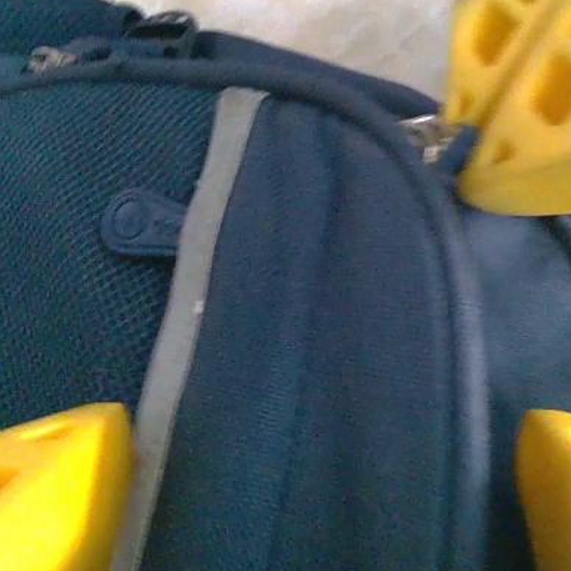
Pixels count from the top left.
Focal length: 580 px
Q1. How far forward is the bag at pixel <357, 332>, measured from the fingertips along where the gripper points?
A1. approx. 1.2 cm

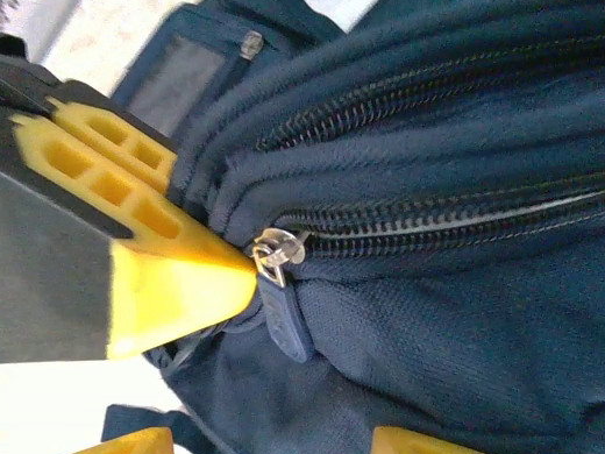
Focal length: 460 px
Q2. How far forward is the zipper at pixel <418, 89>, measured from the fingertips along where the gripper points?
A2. approx. 2.5 cm

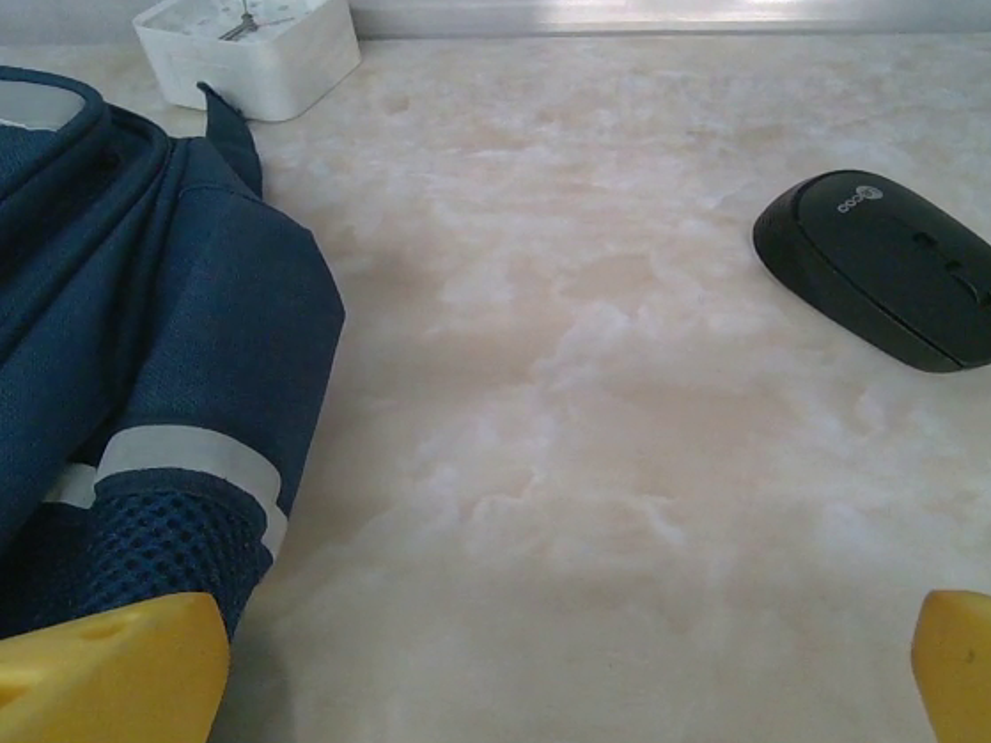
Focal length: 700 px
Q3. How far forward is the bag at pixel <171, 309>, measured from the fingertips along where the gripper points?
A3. approx. 9.1 cm

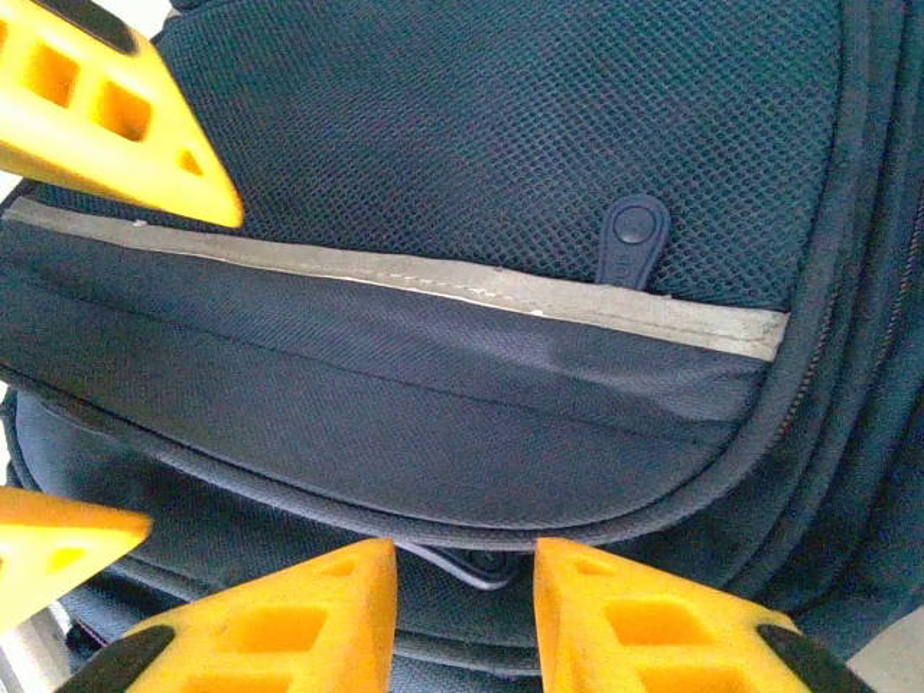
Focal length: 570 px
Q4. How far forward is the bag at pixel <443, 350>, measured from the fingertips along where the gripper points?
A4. approx. 4.1 cm

